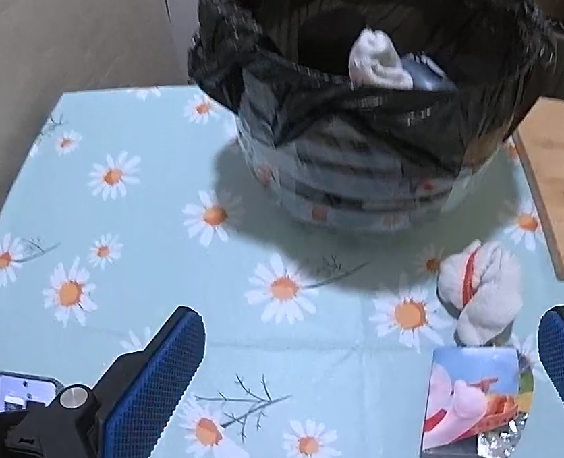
Which is nearer in depth, the spot at (x=125, y=236) or the spot at (x=372, y=166)?
The spot at (x=372, y=166).

Need depth of the spot at (x=442, y=97) from the camera. Roughly is fine.
20 cm.

Tell me the distance between the spot at (x=442, y=97) and the spot at (x=269, y=103). Roughly is fine.
10 cm.

Please report the distance between the lens and the spot at (x=273, y=21). Roughly is fine.
34 cm.

Please compute the straight-line distance between the spot at (x=385, y=442) and the spot at (x=125, y=236). Roughly is fine.
29 cm.

